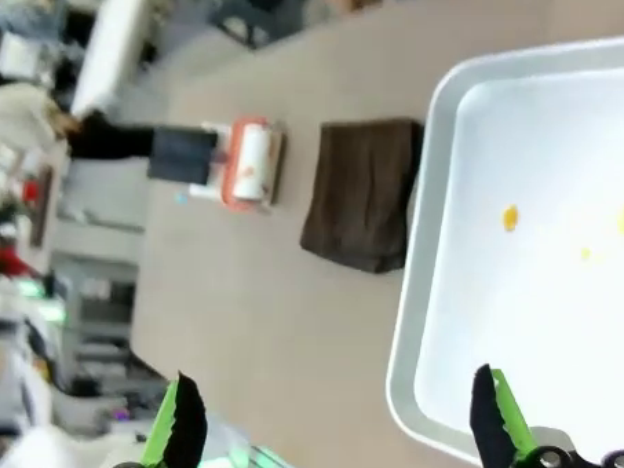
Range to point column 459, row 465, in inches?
16.0
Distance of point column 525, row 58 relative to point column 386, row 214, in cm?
20.8
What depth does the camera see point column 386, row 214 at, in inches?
20.0
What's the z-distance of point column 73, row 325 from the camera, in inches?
79.8
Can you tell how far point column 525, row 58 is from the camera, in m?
0.394
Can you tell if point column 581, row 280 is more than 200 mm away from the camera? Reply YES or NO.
YES
